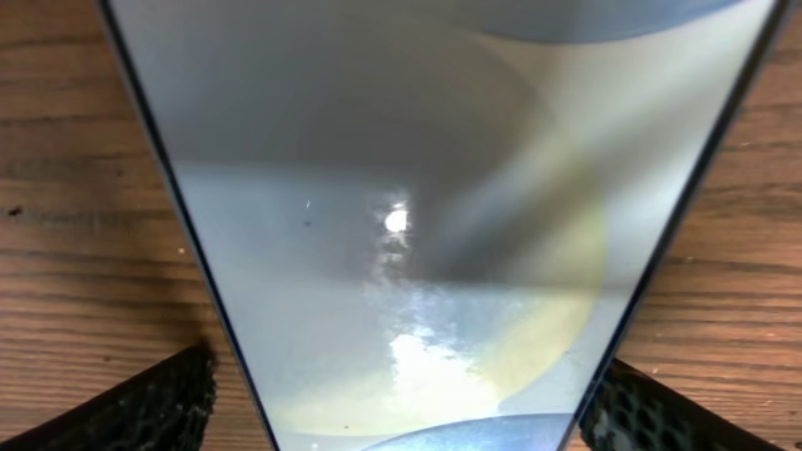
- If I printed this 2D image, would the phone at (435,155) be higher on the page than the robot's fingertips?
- Yes.
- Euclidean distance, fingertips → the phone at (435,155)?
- 5.6 centimeters in a straight line.
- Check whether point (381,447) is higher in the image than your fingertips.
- No.
